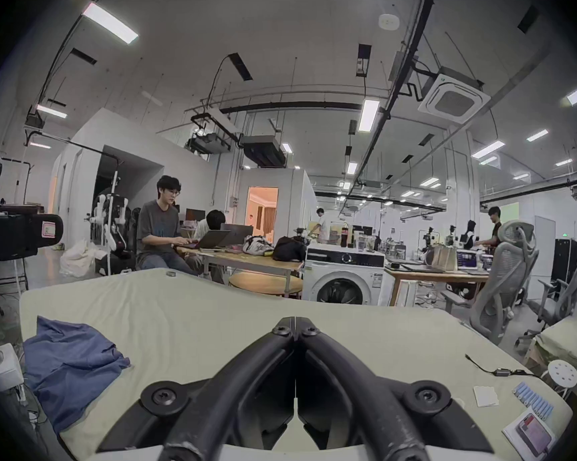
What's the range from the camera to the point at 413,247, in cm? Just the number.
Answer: 639.4
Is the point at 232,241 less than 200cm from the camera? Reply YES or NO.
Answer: YES
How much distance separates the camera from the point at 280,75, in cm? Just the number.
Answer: 419.8
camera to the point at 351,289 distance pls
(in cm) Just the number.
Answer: 132.5
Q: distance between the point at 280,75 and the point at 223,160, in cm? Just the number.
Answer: 335.7
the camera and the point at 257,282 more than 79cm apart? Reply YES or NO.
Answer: YES
